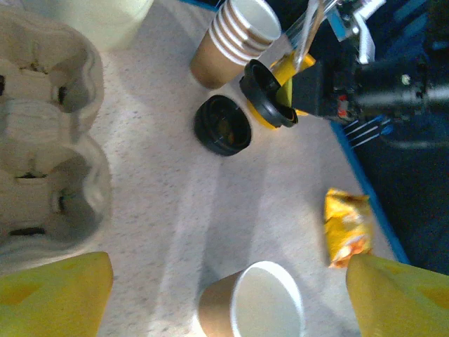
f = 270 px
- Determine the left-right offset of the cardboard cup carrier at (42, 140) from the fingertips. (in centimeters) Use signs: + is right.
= -14.2
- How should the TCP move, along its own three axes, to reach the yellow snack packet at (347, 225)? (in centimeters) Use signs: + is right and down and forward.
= (20.6, 22.8, 31.0)
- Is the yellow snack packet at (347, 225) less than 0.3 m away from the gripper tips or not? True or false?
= False
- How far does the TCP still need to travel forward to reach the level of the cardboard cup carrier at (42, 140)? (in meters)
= 0.123
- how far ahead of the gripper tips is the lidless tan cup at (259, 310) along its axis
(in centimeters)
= 10.9
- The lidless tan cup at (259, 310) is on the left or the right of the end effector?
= right
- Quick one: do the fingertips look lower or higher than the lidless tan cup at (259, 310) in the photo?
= Higher
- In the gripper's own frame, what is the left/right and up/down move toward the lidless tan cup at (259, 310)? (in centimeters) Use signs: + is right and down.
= (3.2, 17.5)
